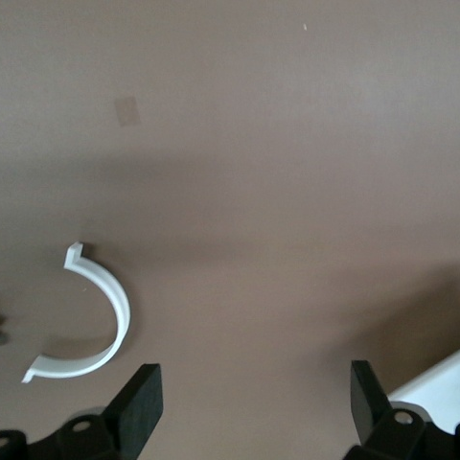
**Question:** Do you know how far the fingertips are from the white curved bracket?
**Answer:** 42.8 cm away.

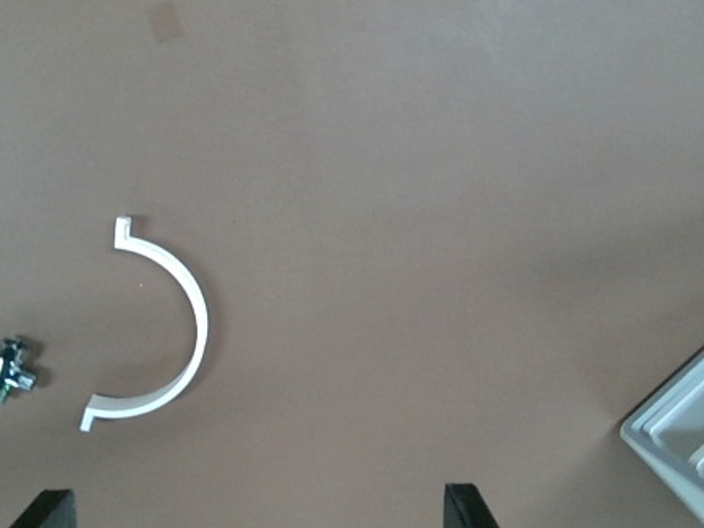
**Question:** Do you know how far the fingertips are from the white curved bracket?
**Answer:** 42.7 cm away.

